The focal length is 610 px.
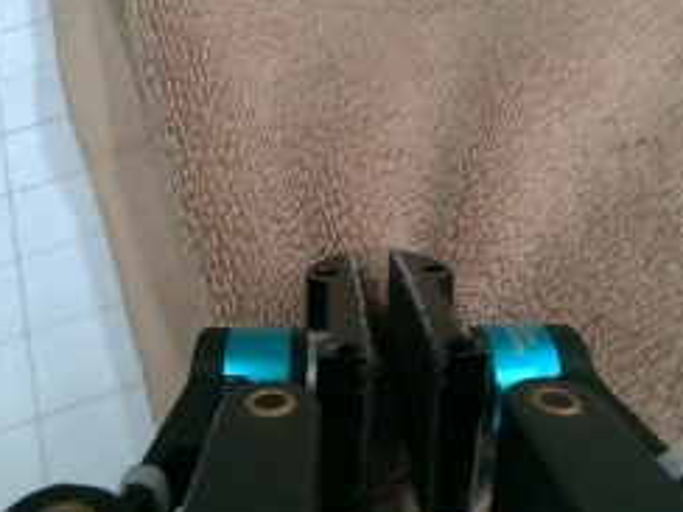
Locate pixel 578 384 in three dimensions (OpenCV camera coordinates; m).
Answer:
(0.030, 0.017, 0.079)

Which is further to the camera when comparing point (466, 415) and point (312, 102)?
point (312, 102)

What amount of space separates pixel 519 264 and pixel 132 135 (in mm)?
87

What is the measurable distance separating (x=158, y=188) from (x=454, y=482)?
0.271 ft

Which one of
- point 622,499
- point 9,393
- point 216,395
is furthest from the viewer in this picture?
point 9,393

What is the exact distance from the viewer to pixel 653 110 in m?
0.144

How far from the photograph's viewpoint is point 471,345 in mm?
80

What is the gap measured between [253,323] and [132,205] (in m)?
0.039

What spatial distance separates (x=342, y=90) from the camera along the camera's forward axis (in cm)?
14.6

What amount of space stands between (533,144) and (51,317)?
0.360 ft

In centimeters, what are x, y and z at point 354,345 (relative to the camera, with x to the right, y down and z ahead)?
(0.2, 1.2, 8.1)

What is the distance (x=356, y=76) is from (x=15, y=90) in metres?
0.091

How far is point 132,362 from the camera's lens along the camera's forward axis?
122 mm

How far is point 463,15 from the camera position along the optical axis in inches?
6.42

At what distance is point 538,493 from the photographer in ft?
0.204

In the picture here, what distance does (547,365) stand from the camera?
0.080 meters

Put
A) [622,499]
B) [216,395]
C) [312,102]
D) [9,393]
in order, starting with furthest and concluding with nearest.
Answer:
[312,102] > [9,393] > [216,395] > [622,499]

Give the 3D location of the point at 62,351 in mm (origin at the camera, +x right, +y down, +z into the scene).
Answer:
(-58, 20, 123)

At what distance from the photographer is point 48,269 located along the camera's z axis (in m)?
0.133

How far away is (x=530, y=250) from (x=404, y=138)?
0.125 feet

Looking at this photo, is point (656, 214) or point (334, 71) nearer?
point (656, 214)

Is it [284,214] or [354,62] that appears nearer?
[284,214]

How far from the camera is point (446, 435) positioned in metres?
0.080
